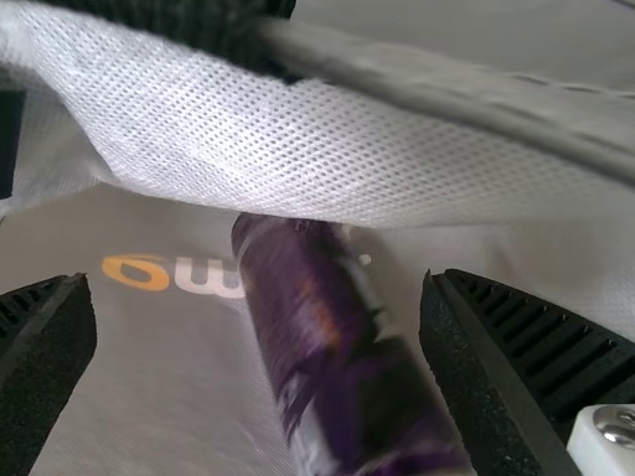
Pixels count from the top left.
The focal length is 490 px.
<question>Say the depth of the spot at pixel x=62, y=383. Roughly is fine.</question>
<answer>10 cm</answer>
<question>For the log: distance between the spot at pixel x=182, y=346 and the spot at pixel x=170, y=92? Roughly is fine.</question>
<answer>16 cm</answer>
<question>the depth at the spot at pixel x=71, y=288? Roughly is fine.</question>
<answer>10 cm</answer>
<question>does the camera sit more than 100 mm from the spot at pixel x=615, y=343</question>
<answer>no</answer>
